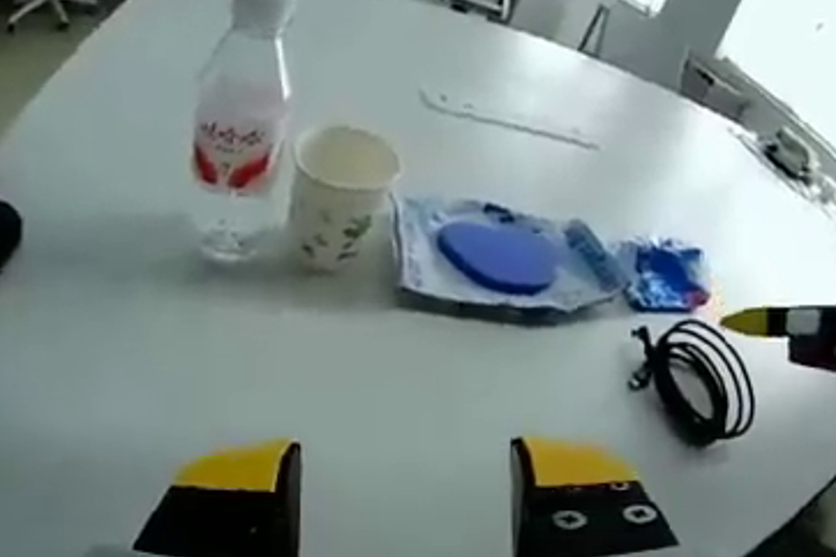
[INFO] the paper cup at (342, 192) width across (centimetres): 6
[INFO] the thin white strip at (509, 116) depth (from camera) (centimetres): 66
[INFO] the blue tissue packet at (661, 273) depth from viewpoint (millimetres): 459
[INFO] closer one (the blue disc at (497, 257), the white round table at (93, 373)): white round table
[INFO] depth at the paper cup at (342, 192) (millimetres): 276
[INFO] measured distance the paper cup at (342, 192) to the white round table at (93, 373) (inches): 7
